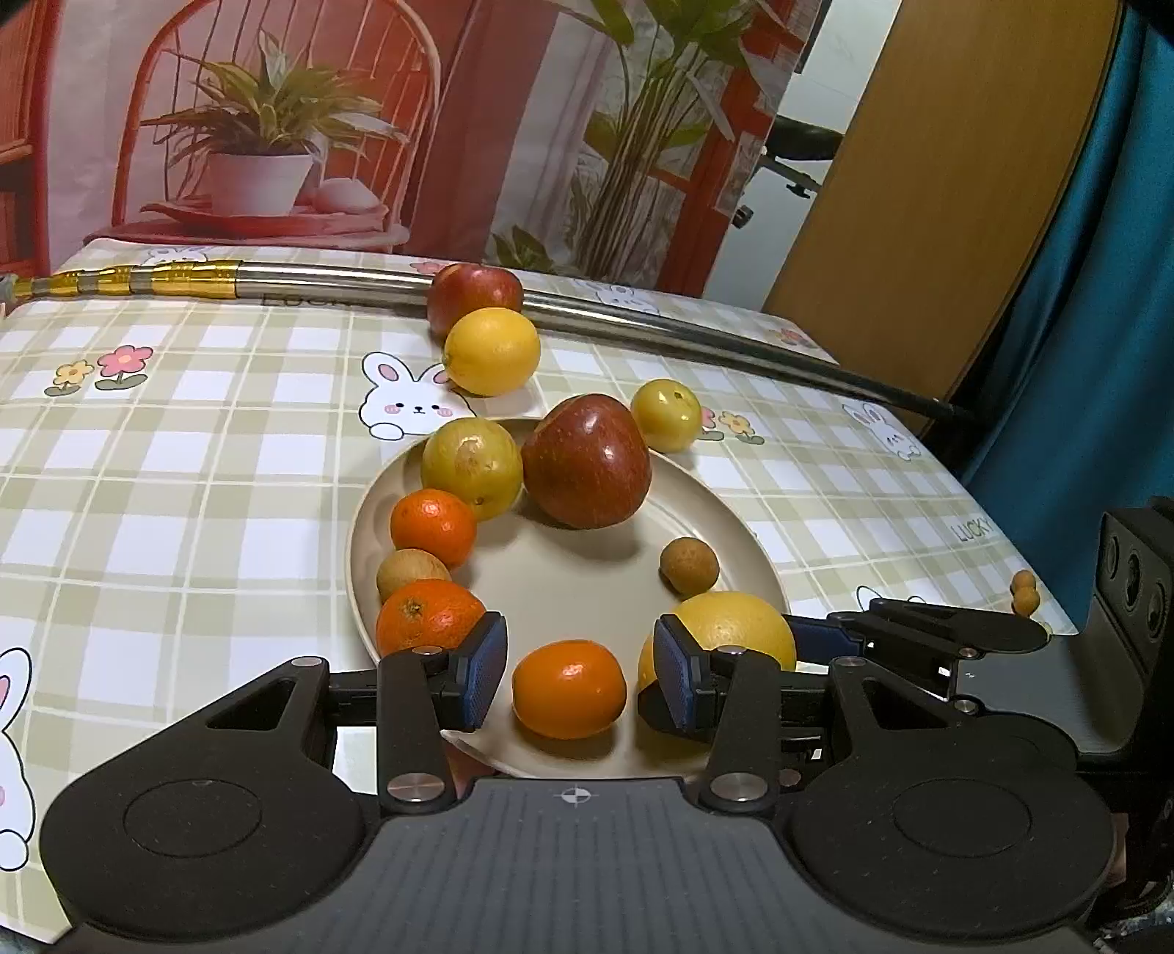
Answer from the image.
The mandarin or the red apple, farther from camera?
the red apple
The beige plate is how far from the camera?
roughly 0.245m
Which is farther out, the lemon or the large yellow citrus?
the lemon
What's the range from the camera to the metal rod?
roughly 0.466m
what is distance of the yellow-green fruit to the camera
roughly 0.332m
